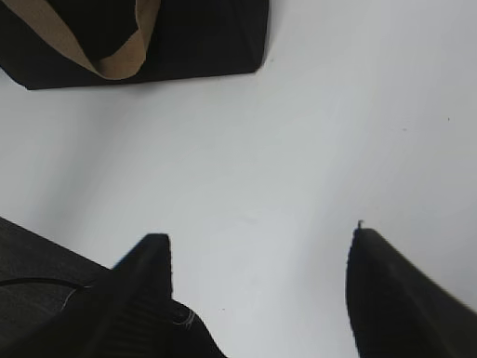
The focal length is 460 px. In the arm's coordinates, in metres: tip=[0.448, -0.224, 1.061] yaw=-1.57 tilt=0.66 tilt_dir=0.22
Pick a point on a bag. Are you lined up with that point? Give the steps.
Bag: at (59, 29)
Spot straight below the gripper: (309, 271)
Error right in the image ≈ -0.195 m
Error up in the image ≈ 0.198 m
Image right, in the arm's axes = (cos(yaw), sin(yaw)) = (cos(-1.57), sin(-1.57)) = (0.001, -1.000)
Image up, in the arm's axes = (-sin(yaw), cos(yaw)) = (1.000, 0.001)
Move = error right * image right + error up * image up = -0.195 * (0.001, -1.000) + 0.198 * (1.000, 0.001) = (0.198, 0.195) m
Goal = tip + move = (0.448, -0.224) + (0.198, 0.195) = (0.646, -0.029) m
Length of the move = sqrt(0.198^2 + 0.195^2) = 0.278 m
Lined up (within 0.02 m)? 0.278 >= 0.02, so no
